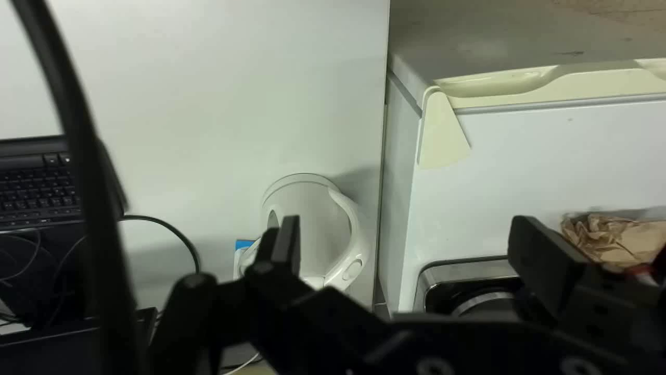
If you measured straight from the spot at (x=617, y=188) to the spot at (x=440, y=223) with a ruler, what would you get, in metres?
0.287 m.
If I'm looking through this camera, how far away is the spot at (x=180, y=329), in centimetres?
8.7 cm.
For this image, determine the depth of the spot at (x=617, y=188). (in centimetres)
61.6 cm.
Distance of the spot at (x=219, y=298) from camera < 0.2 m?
Yep.
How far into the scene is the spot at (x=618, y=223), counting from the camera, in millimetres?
622 mm.
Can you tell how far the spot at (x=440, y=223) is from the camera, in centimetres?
62.9 cm.
